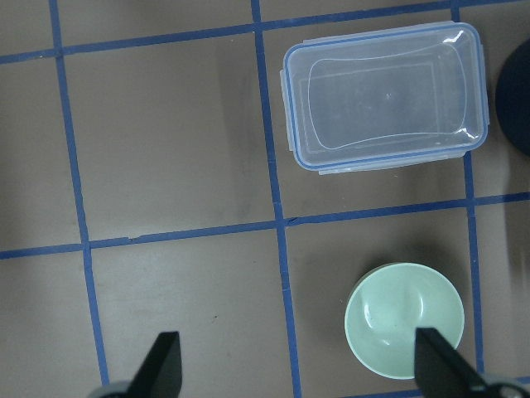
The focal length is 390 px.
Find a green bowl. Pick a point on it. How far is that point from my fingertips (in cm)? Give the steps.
Where the fingertips would meet: pixel (295, 337), depth ~ 16.0 cm
Green bowl: pixel (398, 298), depth ~ 48.1 cm
Ahead = object depth - fingertip depth = 48.1 - 16.0 = 32.1 cm
Right of the fingertips ~ 15.3 cm
Down from the fingertips ~ 6.6 cm
Straight-line distance = sqrt(ahead**2 + right**2 + down**2) = sqrt(32.1**2 + 15.3**2 + 6.6**2) = 36.2 cm
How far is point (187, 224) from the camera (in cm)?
48.2
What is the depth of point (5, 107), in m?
0.471
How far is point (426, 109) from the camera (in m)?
0.394
